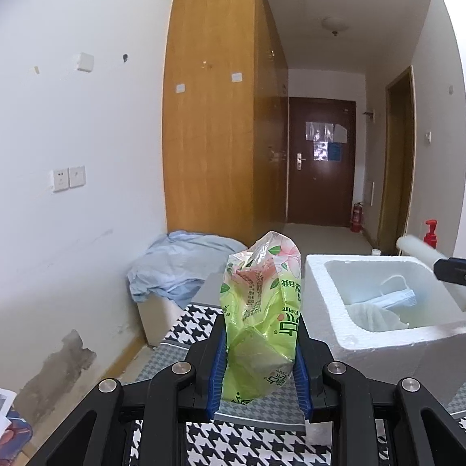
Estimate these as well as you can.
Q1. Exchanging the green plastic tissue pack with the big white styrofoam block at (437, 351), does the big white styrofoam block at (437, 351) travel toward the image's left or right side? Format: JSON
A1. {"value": "left"}

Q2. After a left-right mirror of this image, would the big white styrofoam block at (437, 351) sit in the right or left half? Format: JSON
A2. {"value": "left"}

